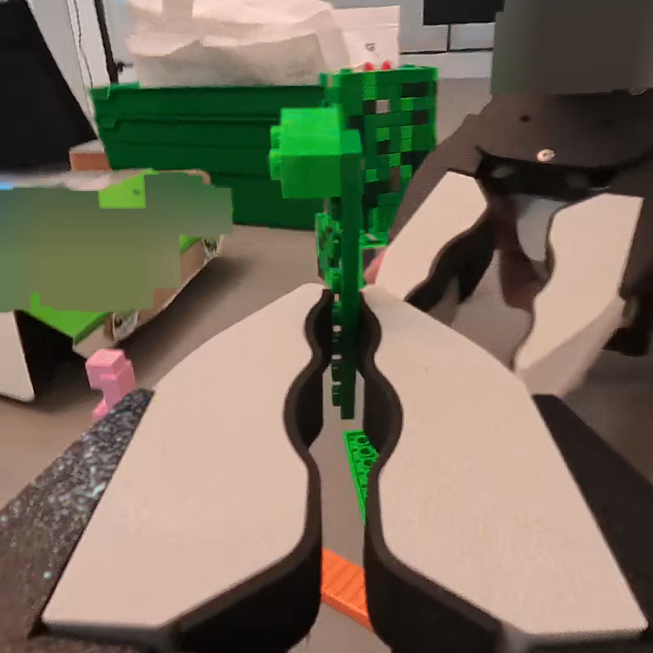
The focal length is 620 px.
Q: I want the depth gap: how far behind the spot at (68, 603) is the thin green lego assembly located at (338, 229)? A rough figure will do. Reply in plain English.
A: Relative to the camera, the thin green lego assembly located at (338, 229) is deeper than the spot at (68, 603) by 0.05 m.
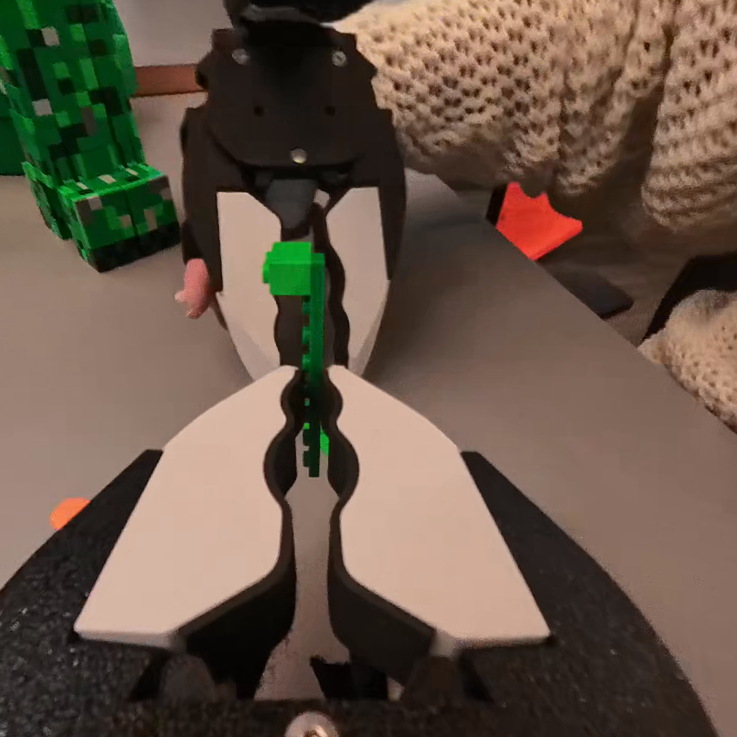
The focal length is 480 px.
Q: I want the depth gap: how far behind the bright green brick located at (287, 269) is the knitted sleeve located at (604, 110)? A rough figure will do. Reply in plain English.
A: Relative to the camera, the knitted sleeve located at (604, 110) is deeper than the bright green brick located at (287, 269) by 0.22 m.
